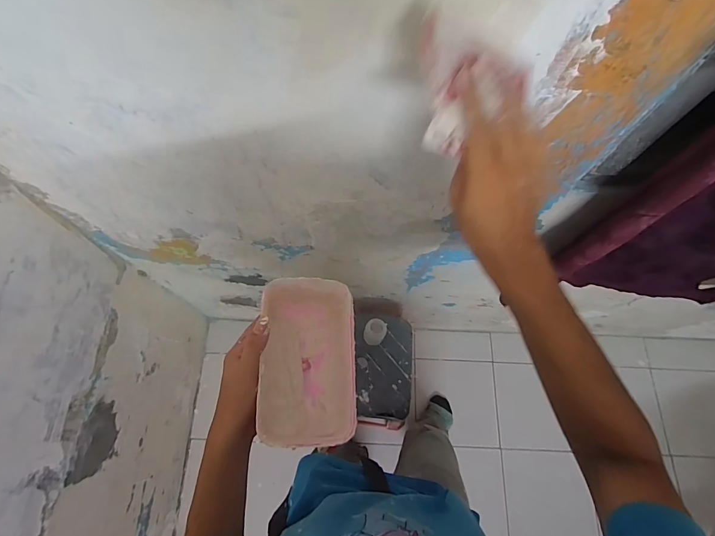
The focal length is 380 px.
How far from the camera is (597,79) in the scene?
1.252 ft

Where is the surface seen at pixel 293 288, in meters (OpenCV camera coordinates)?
(-0.084, 0.026, 0.497)

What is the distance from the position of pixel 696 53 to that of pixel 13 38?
661 millimetres

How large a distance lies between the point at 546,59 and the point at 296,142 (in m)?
0.294

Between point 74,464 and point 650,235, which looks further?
point 74,464

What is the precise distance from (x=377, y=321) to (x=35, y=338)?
2.176 feet

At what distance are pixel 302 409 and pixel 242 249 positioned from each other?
452 millimetres

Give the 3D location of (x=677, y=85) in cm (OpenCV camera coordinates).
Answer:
(32.8, -18.7, 38.9)

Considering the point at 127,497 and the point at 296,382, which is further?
the point at 127,497

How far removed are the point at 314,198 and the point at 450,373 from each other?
3.876ft

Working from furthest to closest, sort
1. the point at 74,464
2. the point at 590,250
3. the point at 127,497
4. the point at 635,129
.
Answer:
the point at 127,497, the point at 74,464, the point at 590,250, the point at 635,129

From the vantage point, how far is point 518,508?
1.287m

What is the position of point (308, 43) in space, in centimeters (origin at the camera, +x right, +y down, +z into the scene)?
(-4.7, -21.4, 35.6)

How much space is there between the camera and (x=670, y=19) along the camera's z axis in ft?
1.064

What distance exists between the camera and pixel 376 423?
131.1cm

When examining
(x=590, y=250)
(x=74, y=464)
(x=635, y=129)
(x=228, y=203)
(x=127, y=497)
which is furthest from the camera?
(x=127, y=497)

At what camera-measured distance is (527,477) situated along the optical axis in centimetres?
128.1

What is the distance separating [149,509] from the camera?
1.030m

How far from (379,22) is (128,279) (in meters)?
0.861

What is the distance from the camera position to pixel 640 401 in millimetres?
1508

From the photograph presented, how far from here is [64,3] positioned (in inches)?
13.22

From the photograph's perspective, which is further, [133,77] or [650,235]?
[650,235]

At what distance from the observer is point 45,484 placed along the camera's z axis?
0.676m
